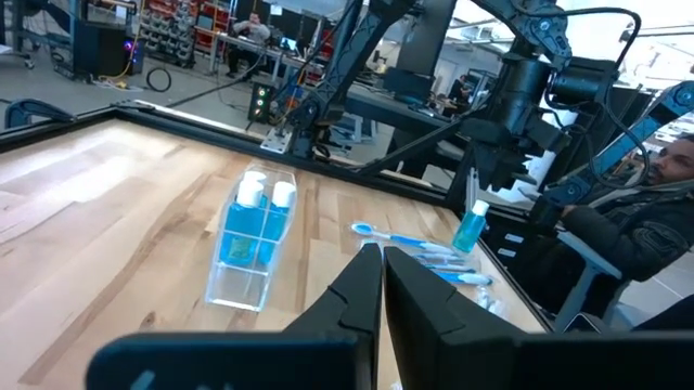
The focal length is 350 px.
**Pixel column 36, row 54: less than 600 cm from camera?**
Yep

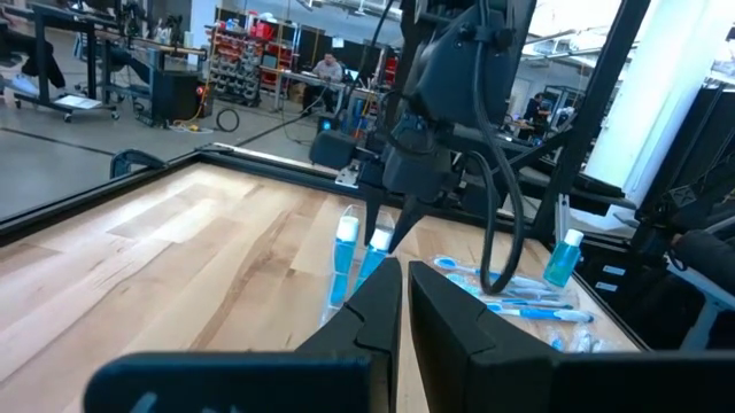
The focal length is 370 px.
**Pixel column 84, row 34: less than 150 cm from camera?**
Nope

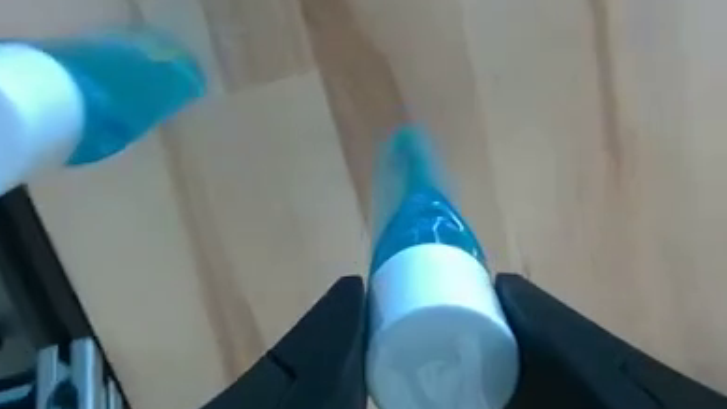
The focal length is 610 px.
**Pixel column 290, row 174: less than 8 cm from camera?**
Nope

